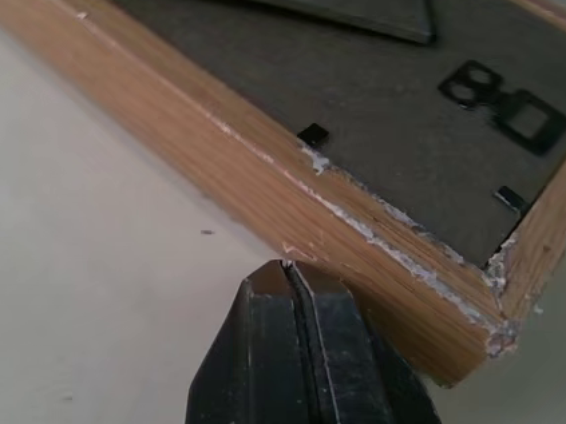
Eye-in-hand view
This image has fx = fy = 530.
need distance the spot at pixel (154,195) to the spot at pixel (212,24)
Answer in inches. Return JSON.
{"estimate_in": 1.6}
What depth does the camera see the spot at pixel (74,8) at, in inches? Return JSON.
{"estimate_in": 4.5}
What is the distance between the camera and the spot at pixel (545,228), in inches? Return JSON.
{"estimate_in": 4.1}
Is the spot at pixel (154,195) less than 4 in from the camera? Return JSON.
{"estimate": false}
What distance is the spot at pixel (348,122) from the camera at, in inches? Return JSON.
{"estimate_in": 4.4}
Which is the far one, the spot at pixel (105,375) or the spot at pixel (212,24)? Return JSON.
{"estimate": "spot at pixel (212,24)"}
